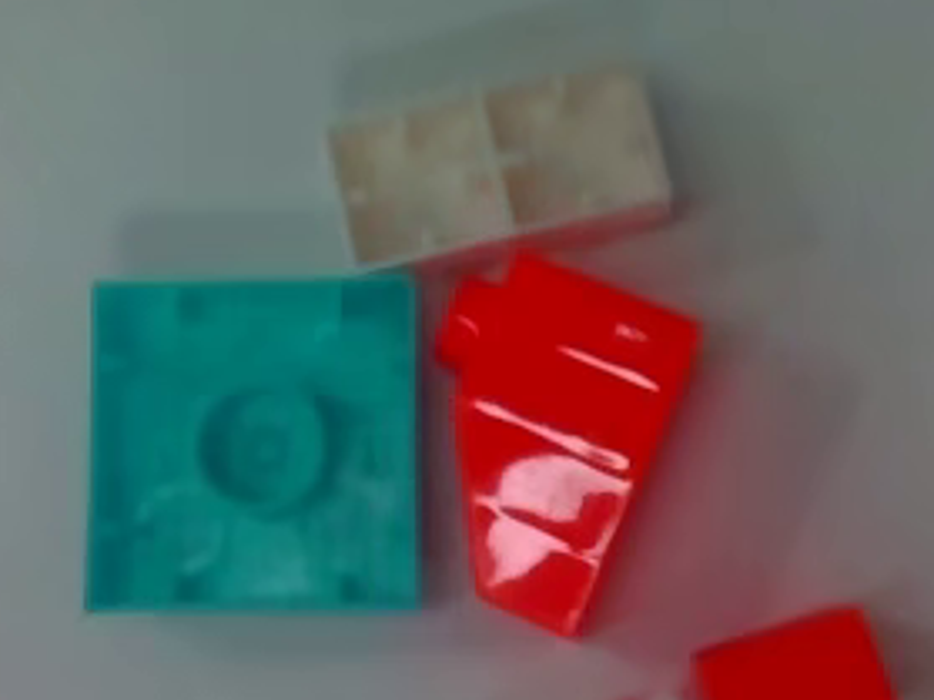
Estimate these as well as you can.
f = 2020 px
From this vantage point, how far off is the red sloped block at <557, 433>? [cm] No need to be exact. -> It's about 19 centimeters away.
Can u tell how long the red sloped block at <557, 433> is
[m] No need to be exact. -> Looks like 0.03 meters.
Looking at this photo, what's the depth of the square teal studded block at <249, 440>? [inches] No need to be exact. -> Close to 8 inches.
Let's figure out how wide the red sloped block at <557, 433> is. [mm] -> 19 millimeters, roughly.
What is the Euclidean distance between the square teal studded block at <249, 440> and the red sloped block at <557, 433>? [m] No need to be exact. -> 0.03 meters
